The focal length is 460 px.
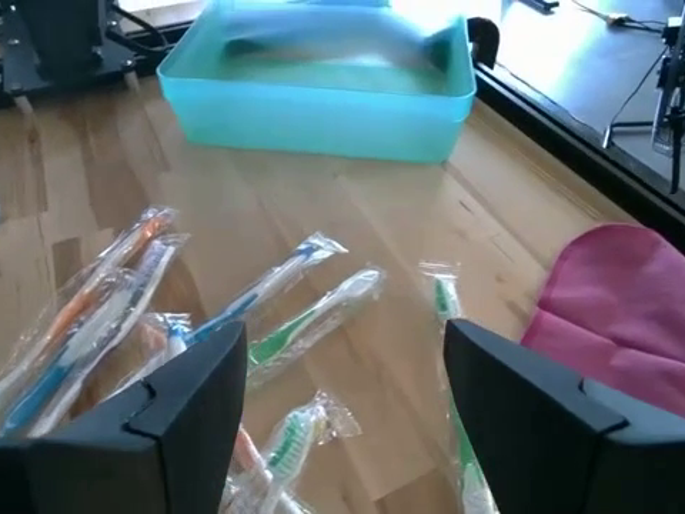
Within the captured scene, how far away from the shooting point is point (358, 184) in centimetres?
37.3

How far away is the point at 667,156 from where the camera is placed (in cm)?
180.2

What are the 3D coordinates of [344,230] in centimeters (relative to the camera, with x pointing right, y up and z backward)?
(0.1, 1.9, -34.0)

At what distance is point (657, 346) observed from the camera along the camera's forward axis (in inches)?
10.70

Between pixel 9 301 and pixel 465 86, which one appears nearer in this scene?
pixel 9 301

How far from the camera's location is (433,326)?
288 mm

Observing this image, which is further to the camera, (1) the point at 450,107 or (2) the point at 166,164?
(2) the point at 166,164

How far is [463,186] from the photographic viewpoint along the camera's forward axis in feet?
1.240

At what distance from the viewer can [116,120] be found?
1.390 feet

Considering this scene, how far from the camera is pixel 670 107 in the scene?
1603mm

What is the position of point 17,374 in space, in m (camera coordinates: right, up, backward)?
(-0.183, -0.067, -0.247)

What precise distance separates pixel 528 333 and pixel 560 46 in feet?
8.587

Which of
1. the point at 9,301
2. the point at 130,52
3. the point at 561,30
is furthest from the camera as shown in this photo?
the point at 561,30

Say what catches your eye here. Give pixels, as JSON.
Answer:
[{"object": "light turquoise tray", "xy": [323, 79]}]

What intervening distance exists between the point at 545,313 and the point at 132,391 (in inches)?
10.88

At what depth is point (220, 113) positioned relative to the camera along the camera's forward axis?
374 mm

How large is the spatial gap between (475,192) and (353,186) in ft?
0.318
